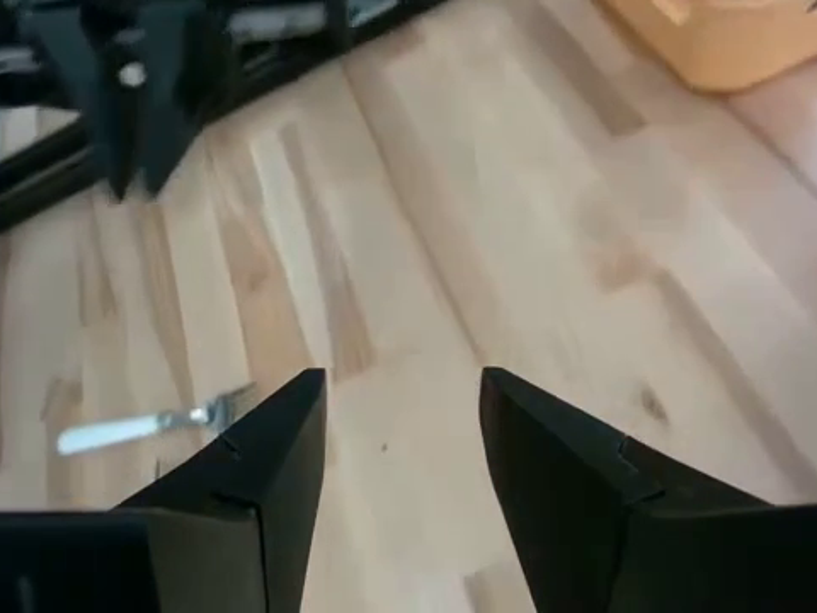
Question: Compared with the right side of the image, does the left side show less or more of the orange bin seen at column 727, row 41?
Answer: Less.

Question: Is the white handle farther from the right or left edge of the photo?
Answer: Right.

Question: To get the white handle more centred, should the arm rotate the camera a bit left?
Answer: Yes.

